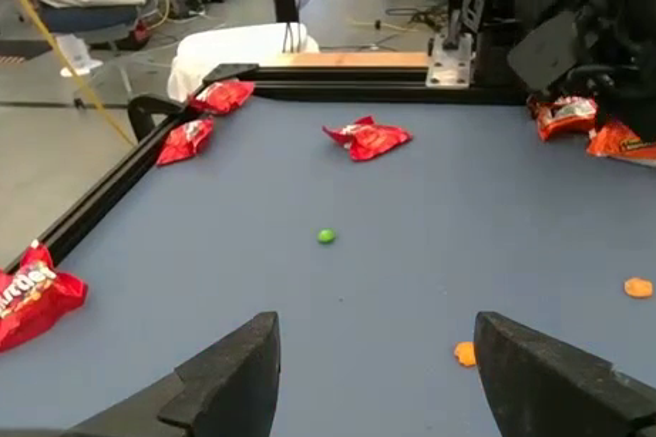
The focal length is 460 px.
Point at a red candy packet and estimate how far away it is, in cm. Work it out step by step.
Location: (22, 301)
Endpoints: (5, 272), (39, 334)
Size in the image = sqrt((39 - 5)^2 + (334 - 272)^2) = 71 px
True size: about 5.2 cm
Depth = focal length * true size / size in the image = 460 * 5.2 / 71 = 33.7 cm
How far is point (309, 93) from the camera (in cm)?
58.5
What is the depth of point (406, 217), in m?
0.398
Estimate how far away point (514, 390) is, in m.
0.087
